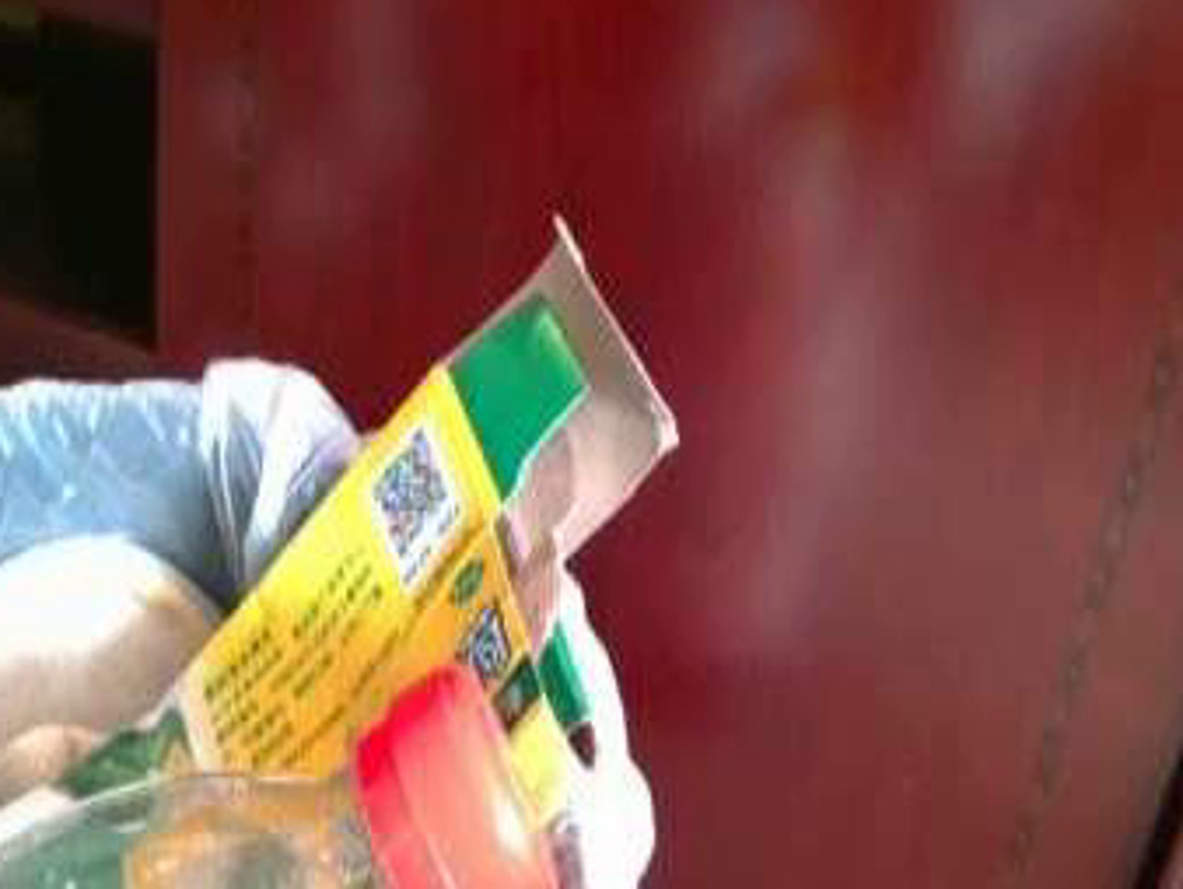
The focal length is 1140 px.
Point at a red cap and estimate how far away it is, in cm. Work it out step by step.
Location: (463, 859)
Edge pixels: (376, 850), (518, 792)
Size in the image = √((518 - 376)² + (850 - 792)²) = 153 px
Actual size ≈ 2.0 cm
Distance from the camera = focal length × actual size / size in the image = 1140 × 2.0 / 153 = 14.9 cm
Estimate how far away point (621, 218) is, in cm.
43.8
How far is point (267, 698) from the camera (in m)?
0.230
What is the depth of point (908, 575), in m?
0.439
